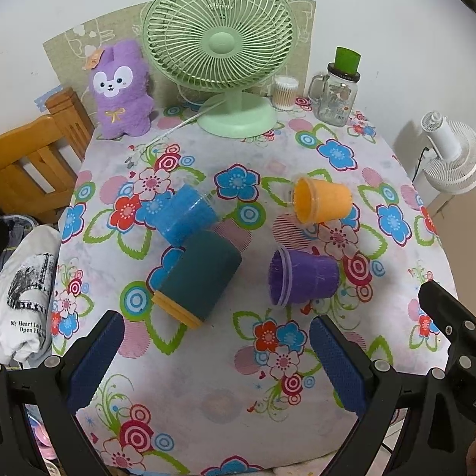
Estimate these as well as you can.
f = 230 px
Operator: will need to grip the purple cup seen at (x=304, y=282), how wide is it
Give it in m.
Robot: about 0.058 meters
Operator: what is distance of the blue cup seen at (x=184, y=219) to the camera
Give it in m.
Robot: about 0.290 meters
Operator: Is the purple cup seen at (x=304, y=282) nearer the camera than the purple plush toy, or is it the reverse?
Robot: the purple cup
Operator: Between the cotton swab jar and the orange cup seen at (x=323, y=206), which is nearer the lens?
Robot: the orange cup
